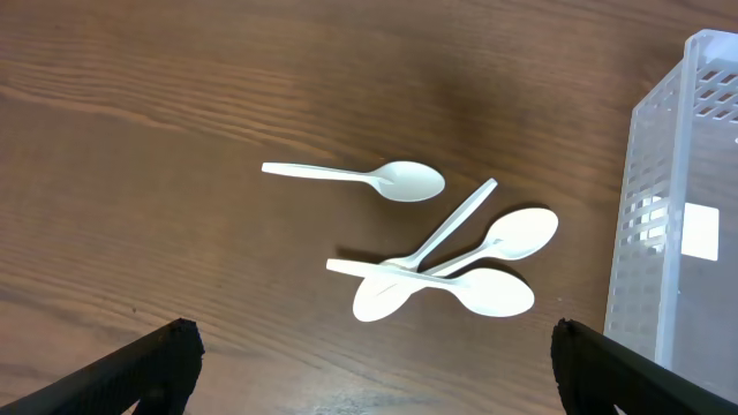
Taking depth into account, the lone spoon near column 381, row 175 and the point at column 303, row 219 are 8 centimetres apart.
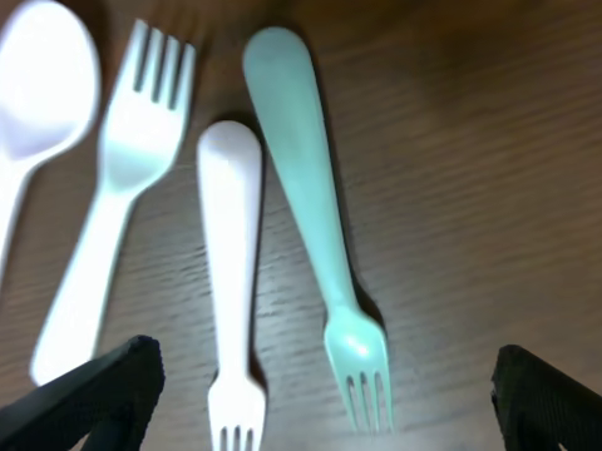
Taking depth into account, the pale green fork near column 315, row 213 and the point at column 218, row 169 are 4 centimetres apart.
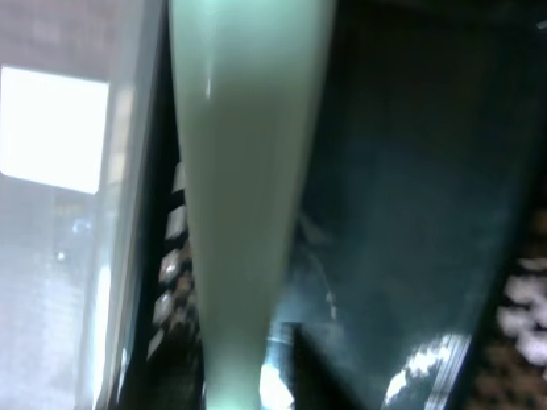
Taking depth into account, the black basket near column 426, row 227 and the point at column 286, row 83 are 12 centimetres apart.
